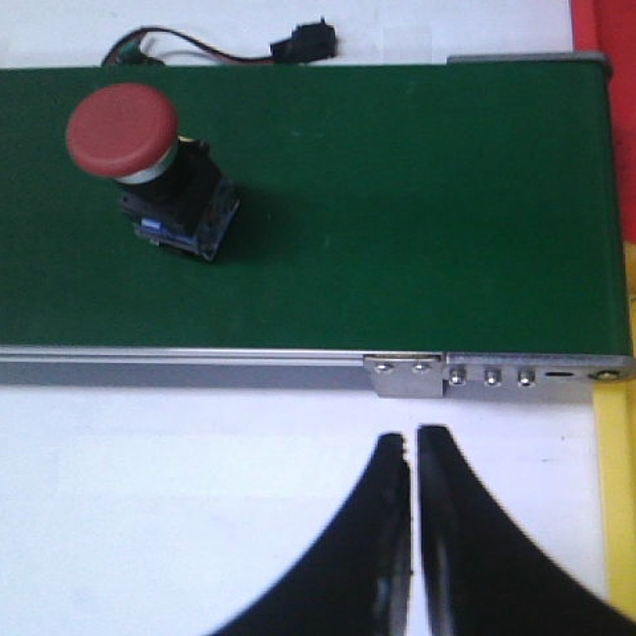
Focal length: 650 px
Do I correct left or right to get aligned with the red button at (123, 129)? Going by the photo, left.
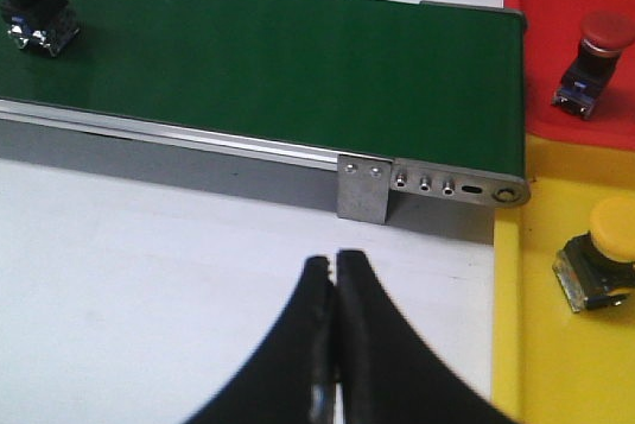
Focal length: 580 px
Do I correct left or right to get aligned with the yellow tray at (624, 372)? Going by the photo, right.
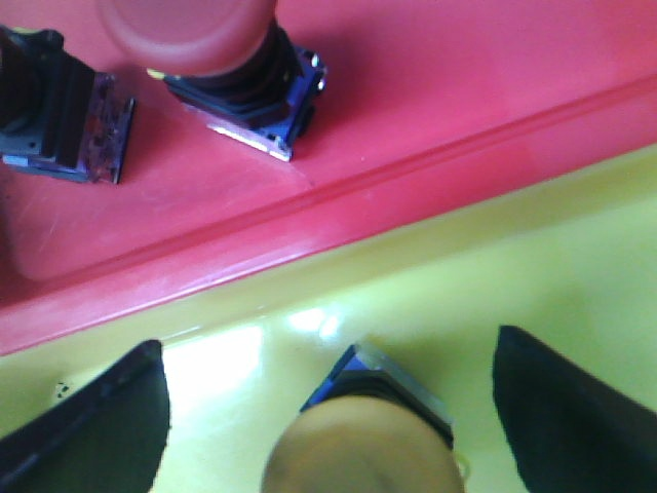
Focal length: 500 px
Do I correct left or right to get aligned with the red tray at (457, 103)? Going by the photo, right.
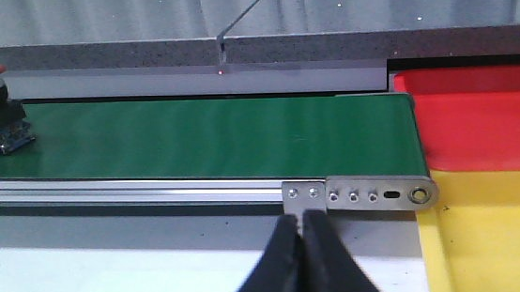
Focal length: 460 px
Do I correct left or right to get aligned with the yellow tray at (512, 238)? Going by the photo, right.
